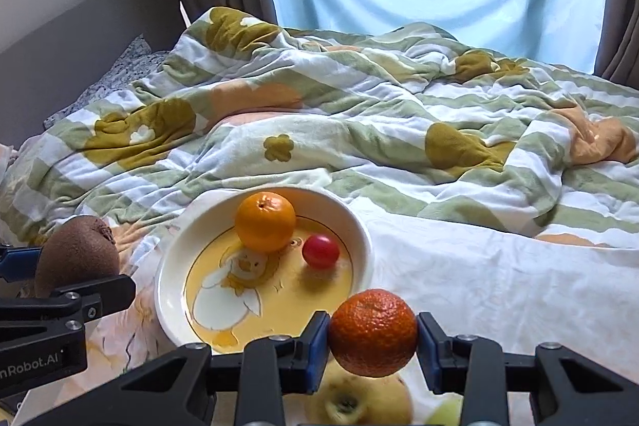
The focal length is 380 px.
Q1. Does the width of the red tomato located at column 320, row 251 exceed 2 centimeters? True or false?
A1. true

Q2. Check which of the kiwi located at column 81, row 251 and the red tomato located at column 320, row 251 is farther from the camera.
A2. red tomato

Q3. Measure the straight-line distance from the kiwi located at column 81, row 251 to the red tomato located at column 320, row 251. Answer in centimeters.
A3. 20.0

